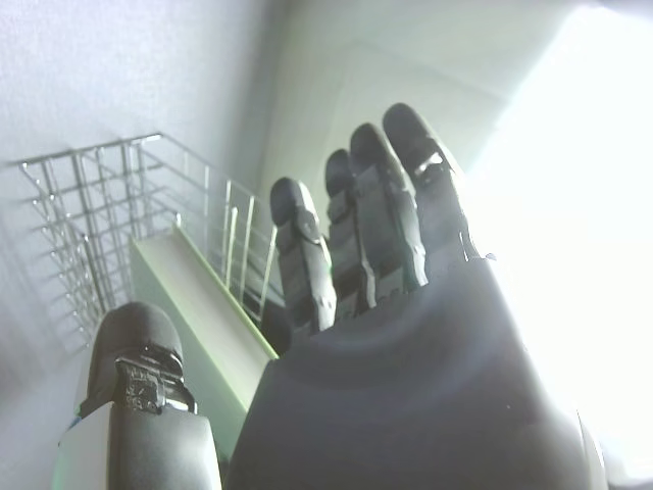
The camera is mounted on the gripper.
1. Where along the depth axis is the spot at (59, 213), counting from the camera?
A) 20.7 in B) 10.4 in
B
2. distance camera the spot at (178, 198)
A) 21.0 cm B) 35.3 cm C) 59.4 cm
B
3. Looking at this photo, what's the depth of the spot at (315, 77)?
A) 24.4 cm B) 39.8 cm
B
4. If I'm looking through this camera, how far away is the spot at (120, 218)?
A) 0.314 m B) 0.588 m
A
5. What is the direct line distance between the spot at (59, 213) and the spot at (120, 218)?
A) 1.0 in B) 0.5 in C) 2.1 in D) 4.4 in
C
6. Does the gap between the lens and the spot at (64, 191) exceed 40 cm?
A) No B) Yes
A
